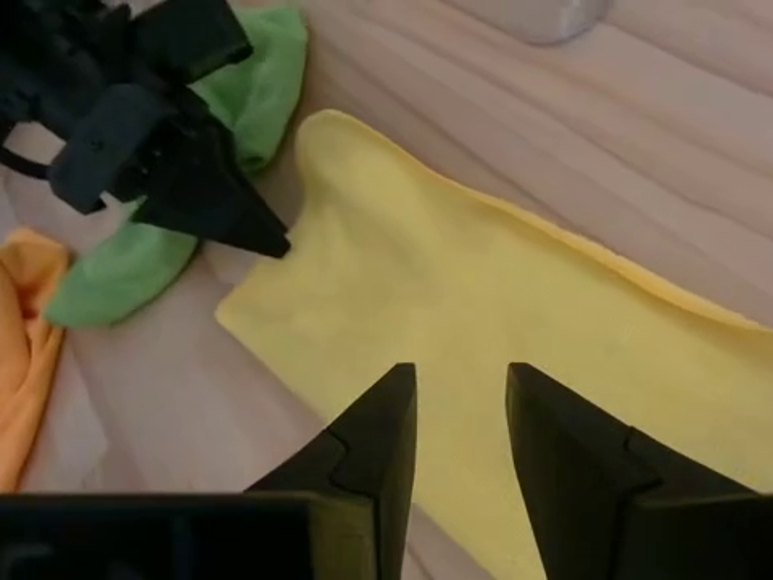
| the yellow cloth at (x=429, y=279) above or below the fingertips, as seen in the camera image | above |
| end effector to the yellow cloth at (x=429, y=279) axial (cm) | 17 |
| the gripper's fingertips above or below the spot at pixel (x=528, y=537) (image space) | above |
